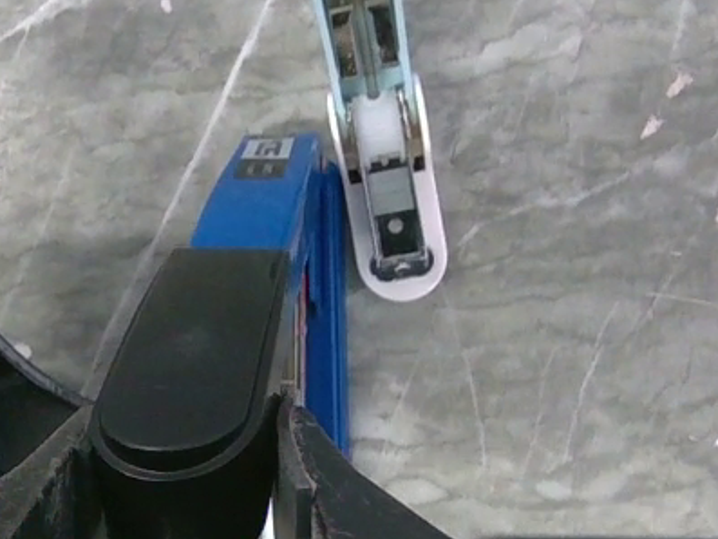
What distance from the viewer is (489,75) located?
0.260 meters

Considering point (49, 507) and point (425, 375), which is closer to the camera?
point (49, 507)

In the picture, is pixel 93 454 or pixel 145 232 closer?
pixel 93 454

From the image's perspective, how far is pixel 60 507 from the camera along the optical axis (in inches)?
3.77

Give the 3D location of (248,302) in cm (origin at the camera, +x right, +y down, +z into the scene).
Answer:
(-2.0, 0.6, 14.0)

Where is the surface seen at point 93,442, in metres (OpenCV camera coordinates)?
(-0.042, 0.027, 0.117)

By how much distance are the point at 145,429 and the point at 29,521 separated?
35mm

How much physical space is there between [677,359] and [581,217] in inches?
1.95

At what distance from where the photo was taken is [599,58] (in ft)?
0.848

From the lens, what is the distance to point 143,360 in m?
0.127

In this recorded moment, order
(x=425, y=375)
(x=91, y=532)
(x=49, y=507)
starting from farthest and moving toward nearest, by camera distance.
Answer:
(x=425, y=375) > (x=91, y=532) > (x=49, y=507)

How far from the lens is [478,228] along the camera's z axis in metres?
0.254

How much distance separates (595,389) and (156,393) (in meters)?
0.161

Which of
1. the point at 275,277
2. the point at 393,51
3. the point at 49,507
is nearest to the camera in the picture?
the point at 49,507

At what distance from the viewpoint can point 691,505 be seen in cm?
24.0

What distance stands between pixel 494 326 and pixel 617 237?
44 mm

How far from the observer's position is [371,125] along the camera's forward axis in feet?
0.790

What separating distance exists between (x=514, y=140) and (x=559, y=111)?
0.016 metres

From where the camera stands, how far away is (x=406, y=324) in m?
0.252

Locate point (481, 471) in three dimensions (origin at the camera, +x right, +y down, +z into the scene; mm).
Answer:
(37, 62, 245)

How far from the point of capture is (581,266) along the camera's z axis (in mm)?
251

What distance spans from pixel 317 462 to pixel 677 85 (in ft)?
0.637
